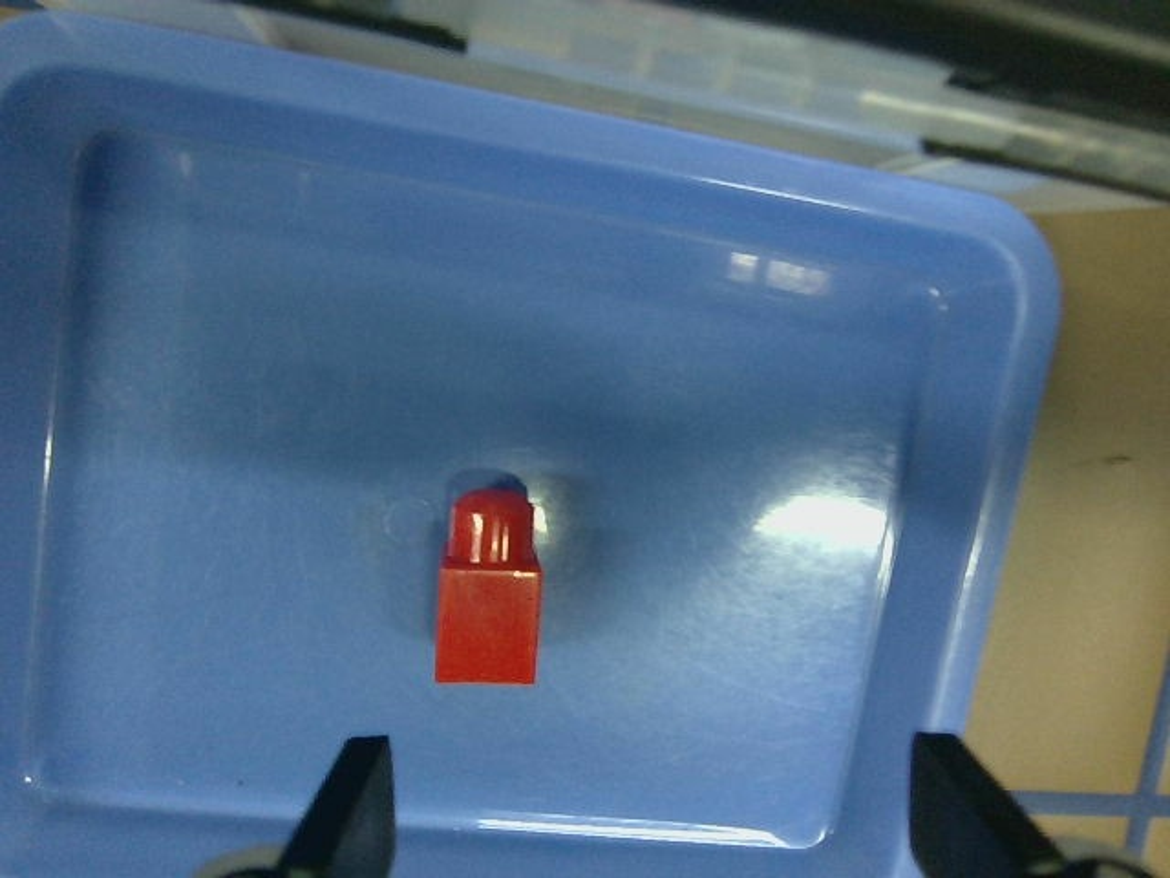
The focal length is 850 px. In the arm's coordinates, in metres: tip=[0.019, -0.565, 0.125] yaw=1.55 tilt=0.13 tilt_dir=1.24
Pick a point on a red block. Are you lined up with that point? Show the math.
Red block: at (489, 575)
Going straight down, the gripper lands at: (576, 555)
Offset right in the image ≈ -0.030 m
Offset up in the image ≈ 0.004 m
Image right, in the arm's axes = (cos(yaw), sin(yaw)) = (cos(1.55), sin(1.55)) = (0.021, 1.000)
Image up, in the arm's axes = (-sin(yaw), cos(yaw)) = (-1.000, 0.021)
Move = offset right · image right + offset up · image up = -0.030 · (0.021, 1.000) + 0.004 · (-1.000, 0.021) = (-0.005, -0.030) m
Goal = tip + move = (0.019, -0.565) + (-0.005, -0.030) = (0.014, -0.595) m
Length of the move = √((-0.005)² + (-0.030)²) = 0.030 m
Lined up (within 0.02 m)? 0.030 ≥ 0.02, so no
